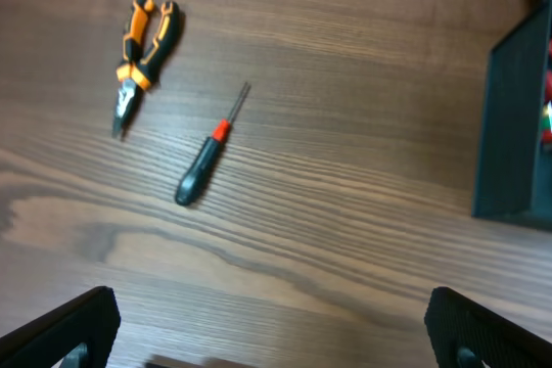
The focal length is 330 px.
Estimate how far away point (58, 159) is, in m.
0.368
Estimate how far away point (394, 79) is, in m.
0.351
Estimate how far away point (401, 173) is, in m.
0.337
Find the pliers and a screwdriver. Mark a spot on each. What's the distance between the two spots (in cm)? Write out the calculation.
Pliers: at (137, 71), depth ≈ 35.3 cm
Screwdriver: at (191, 185), depth ≈ 33.2 cm
Offset across the image ≈ 13.8 cm
Depth offset = 35.3 - 33.2 = 2.1 cm
Straight-line distance = √(offset across the image² + depth offset²) = √(13.8² + 2.1²) = 14.0 cm
